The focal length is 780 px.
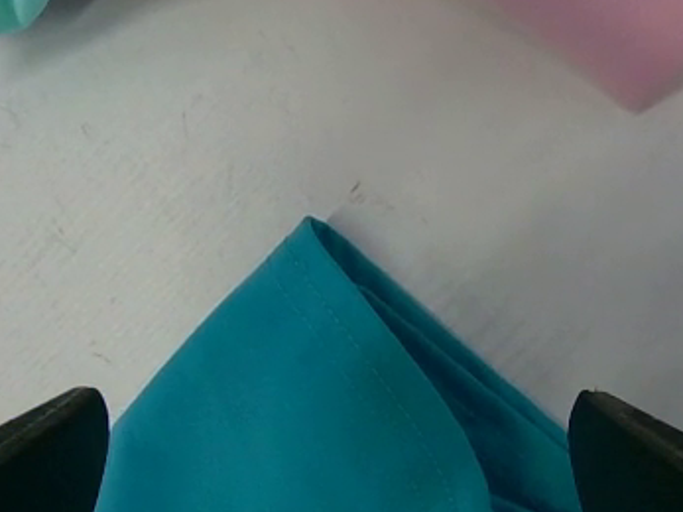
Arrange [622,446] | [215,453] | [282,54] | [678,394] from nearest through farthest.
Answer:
[622,446], [678,394], [215,453], [282,54]

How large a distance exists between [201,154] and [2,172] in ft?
0.25

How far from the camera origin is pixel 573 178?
218 millimetres

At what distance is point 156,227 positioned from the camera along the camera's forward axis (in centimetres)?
25.1

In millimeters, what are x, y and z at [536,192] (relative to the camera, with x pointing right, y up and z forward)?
(55, 18, 220)

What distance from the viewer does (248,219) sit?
24.3cm

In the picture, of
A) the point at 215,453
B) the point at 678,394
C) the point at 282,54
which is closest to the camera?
the point at 678,394

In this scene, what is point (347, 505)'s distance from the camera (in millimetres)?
208

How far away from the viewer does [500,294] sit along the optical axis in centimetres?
21.9

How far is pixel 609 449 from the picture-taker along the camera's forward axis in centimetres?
12.4

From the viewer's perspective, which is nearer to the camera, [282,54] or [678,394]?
[678,394]

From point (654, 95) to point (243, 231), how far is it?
0.408 feet

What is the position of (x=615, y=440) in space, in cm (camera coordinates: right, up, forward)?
(4.3, -2.9, 12.1)

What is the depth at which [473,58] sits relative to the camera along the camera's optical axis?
0.755 ft

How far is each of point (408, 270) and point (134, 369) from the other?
9.3 centimetres

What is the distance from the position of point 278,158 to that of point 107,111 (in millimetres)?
65

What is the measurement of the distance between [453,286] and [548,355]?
33 millimetres

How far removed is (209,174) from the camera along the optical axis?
249mm

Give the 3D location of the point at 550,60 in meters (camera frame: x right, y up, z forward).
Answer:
(0.060, 0.056, 0.224)

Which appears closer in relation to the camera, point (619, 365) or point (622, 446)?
point (622, 446)

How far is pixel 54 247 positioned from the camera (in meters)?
0.26

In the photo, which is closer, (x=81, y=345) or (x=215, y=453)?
(x=215, y=453)

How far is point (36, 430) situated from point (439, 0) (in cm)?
17.4
